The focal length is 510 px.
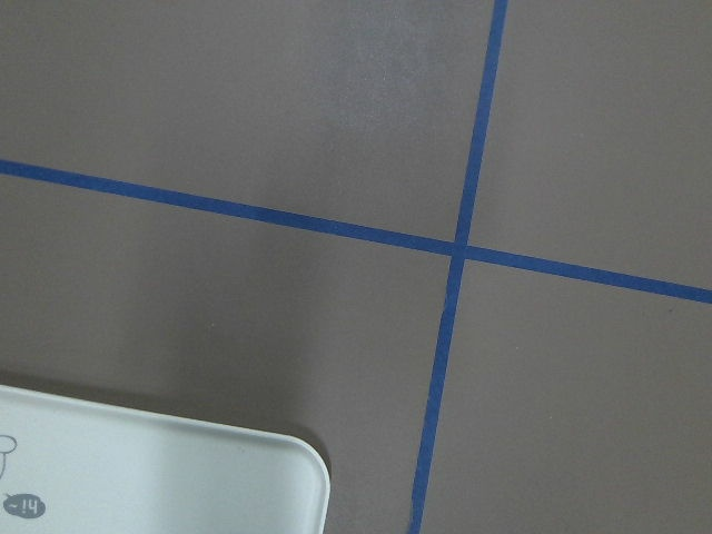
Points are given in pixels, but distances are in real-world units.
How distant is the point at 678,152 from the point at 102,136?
0.426m

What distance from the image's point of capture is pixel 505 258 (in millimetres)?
376

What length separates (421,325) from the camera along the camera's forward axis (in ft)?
1.215

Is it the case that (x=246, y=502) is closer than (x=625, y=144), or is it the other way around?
(x=246, y=502)

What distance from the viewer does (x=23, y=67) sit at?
372 mm

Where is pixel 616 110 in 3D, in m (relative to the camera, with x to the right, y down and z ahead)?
(0.196, -0.116, 0.386)

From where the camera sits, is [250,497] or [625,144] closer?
[250,497]

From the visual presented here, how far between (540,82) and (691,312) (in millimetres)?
204

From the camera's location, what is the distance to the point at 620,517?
1.203ft

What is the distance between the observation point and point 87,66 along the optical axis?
37.4 cm

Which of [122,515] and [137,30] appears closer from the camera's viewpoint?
[122,515]

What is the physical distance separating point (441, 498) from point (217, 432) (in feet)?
0.539

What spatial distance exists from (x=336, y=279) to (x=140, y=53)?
0.219m

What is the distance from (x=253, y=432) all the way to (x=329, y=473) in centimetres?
6.2

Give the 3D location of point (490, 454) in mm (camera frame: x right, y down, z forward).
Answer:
(95, 135, 366)

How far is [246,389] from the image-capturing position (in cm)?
36.3

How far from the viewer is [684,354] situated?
1.233 ft

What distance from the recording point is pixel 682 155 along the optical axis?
386mm

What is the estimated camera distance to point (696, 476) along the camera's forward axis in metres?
0.370

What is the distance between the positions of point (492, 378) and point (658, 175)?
0.197 metres

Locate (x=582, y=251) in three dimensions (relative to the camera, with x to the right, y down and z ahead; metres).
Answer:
(0.167, -0.010, 0.378)
